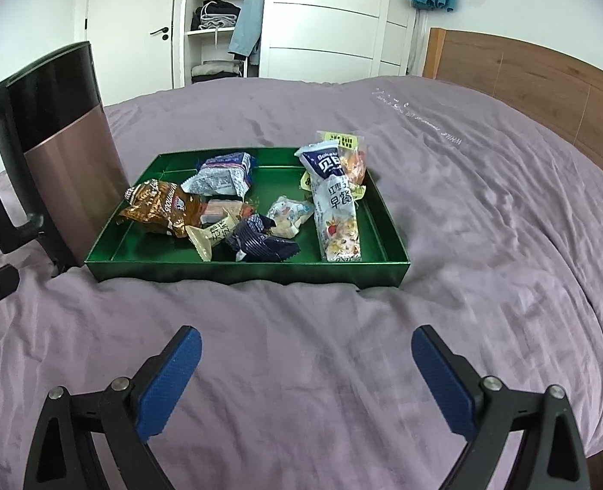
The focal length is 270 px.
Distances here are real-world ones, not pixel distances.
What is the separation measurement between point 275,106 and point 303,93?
0.22 metres

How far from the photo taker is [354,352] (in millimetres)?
166

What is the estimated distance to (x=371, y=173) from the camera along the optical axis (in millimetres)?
336

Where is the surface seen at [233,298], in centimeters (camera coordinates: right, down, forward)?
(-5.1, 3.9, 18.9)

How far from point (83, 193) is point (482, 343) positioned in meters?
0.39

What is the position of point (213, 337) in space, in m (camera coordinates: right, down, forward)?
(-0.059, 0.062, 0.163)

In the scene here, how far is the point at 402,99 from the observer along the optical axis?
75.9cm

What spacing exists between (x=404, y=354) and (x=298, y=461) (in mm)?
99

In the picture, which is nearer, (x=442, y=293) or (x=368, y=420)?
(x=368, y=420)

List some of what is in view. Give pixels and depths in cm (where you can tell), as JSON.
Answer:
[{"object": "blue-white packet", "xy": [224, 174], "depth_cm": 28.8}, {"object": "long white-blue bar packet", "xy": [336, 205], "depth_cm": 24.3}, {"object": "brown-gold bag", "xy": [160, 208], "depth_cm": 24.6}, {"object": "wooden headboard", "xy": [543, 93]}, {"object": "dark blue wrapper", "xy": [259, 240], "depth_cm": 20.4}, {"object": "green tray", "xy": [246, 269], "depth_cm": 20.2}]

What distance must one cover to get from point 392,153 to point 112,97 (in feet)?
7.63

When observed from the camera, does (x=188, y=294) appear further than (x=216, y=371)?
Yes

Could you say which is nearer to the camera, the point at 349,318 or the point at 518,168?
the point at 349,318

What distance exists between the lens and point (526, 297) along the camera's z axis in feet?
0.63

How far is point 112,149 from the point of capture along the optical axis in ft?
0.76

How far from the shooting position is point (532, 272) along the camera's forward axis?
0.707ft

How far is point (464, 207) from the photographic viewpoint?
1.030 ft

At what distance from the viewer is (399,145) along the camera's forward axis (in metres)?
0.43
